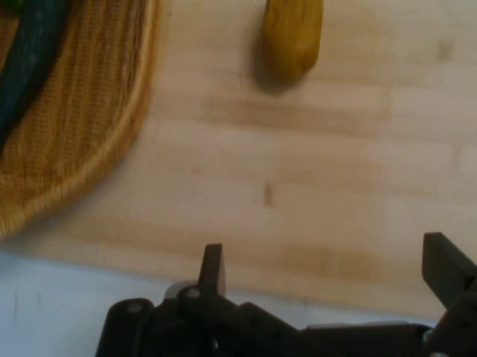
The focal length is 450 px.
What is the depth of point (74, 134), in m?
0.42
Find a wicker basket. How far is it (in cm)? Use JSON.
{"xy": [83, 122], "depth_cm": 42.6}
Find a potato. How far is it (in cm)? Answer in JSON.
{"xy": [292, 21], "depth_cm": 36.7}
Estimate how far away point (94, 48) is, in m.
0.43
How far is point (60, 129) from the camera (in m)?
0.43
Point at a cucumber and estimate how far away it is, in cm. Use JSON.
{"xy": [30, 59], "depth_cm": 40.5}
